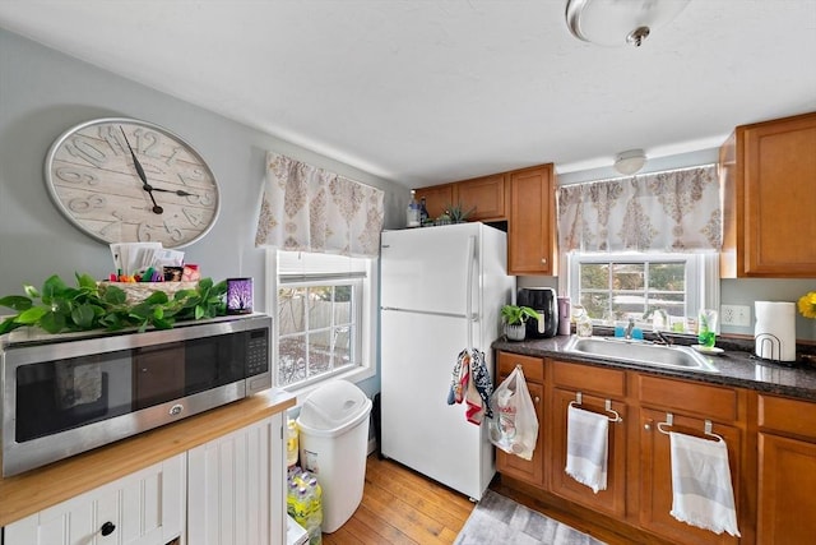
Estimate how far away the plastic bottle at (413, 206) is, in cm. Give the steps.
Endpoints: (413, 190), (413, 227)
Actual size ≈ 30.4 cm
Apparent size = 227 - 190 = 37 px
Focal length ≈ 310 px
Distance from the camera = focal length · actual size / apparent size = 310 · 30.4 / 37 = 254.7 cm
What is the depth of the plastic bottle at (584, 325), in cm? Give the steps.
Endpoints: (583, 310), (583, 337)
Actual size ≈ 19.4 cm
Apparent size = 337 - 310 = 27 px
Distance from the camera = focal length · actual size / apparent size = 310 · 19.4 / 27 = 222.7 cm
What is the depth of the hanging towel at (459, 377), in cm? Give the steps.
Endpoints: (466, 349), (454, 404)
Actual size ≈ 34.0 cm
Apparent size = √((466 - 454)² + (404 - 349)²) = 56 px
Distance from the camera = focal length · actual size / apparent size = 310 · 34.0 / 56 = 188.2 cm
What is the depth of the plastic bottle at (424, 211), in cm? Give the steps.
Endpoints: (423, 196), (424, 225)
Actual size ≈ 23.6 cm
Apparent size = √((424 - 423)² + (225 - 196)²) = 29 px
Distance from the camera = focal length · actual size / apparent size = 310 · 23.6 / 29 = 252.3 cm
